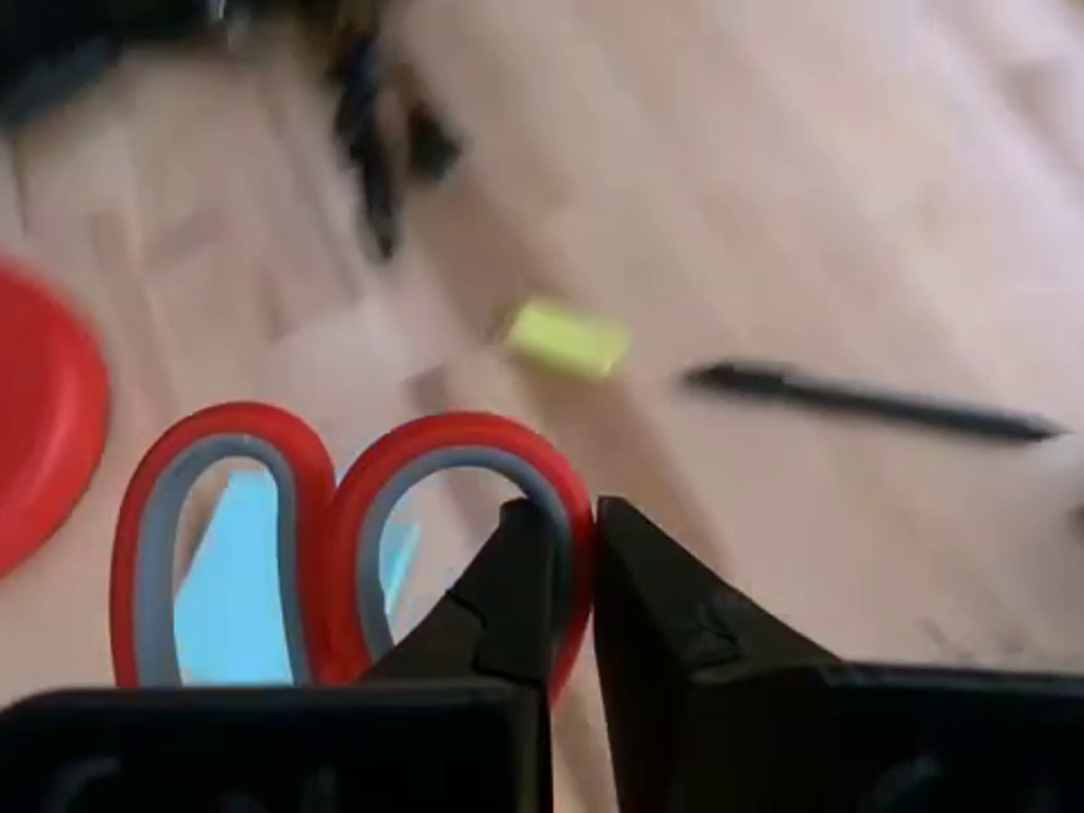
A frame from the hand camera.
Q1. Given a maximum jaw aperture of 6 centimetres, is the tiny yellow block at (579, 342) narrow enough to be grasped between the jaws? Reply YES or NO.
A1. YES

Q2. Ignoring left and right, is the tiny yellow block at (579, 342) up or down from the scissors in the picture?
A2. up

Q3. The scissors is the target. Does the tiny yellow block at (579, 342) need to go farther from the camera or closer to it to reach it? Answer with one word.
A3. closer

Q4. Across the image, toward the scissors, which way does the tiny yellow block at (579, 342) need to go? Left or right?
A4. left

